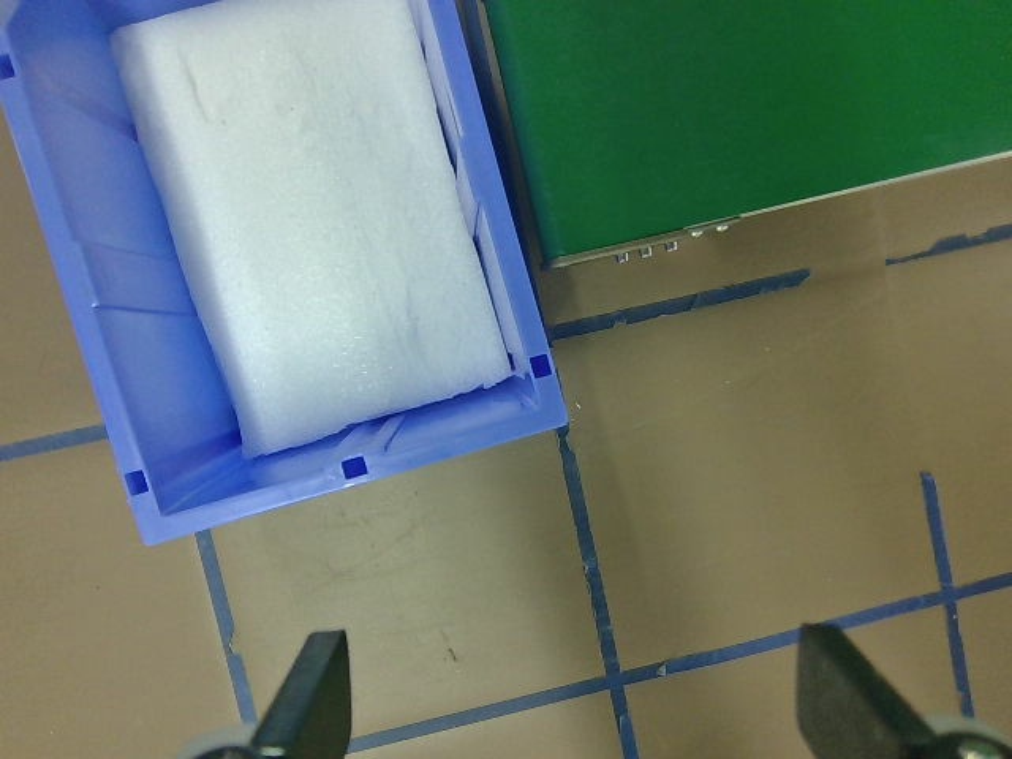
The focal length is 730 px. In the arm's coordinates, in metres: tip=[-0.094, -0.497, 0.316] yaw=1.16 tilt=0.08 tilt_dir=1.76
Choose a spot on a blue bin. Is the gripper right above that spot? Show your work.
Blue bin: pixel (155, 378)
Going straight down, the gripper lands at: (496, 442)
Error right in the picture ≈ -0.172 m
Error up in the picture ≈ 0.049 m
Picture right, in the arm's axes = (cos(yaw), sin(yaw)) = (cos(1.16), sin(1.16)) = (0.399, 0.917)
Picture up, in the arm's axes = (-sin(yaw), cos(yaw)) = (-0.917, 0.399)
Move = error right × picture right + error up × picture up = -0.172 × (0.399, 0.917) + 0.049 × (-0.917, 0.399) = (-0.114, -0.138) m
Target = tip + move = (-0.094, -0.497) + (-0.114, -0.138) = (-0.208, -0.635) m
Length of the move = √((-0.114)² + (-0.138)²) = 0.179 m
Lined up (within 0.02 m)? 0.179 ≥ 0.02, so no
